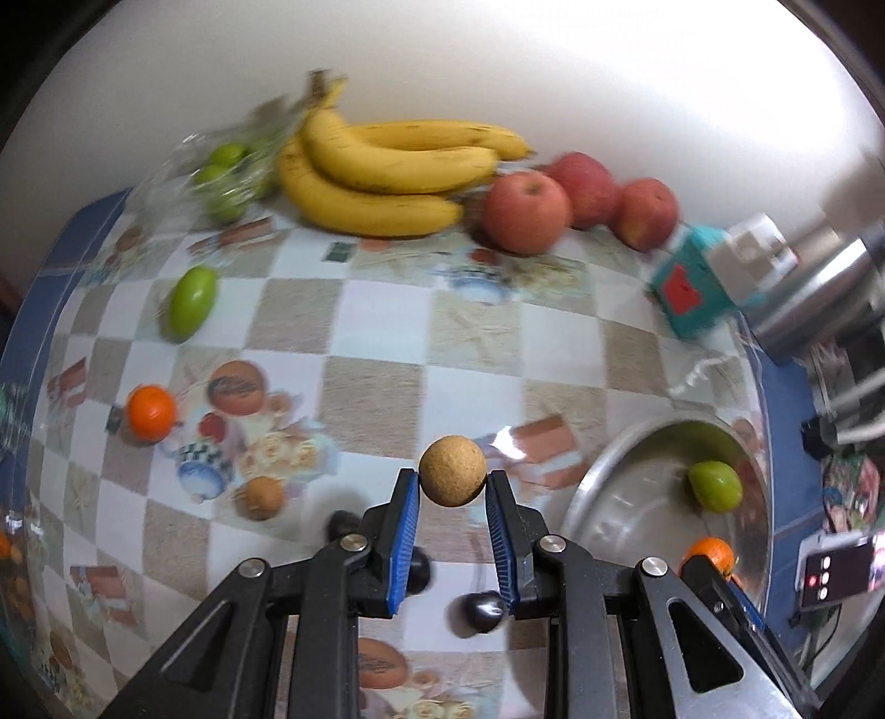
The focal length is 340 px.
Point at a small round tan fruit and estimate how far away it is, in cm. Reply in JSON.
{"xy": [453, 463], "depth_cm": 11.7}
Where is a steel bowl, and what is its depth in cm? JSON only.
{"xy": [634, 508], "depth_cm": 20.8}
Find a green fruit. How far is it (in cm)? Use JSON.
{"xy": [192, 300], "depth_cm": 19.0}
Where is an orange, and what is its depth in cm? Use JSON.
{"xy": [717, 550], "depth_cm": 12.2}
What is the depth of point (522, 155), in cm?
24.6
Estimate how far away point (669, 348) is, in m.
0.259
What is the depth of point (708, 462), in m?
0.206
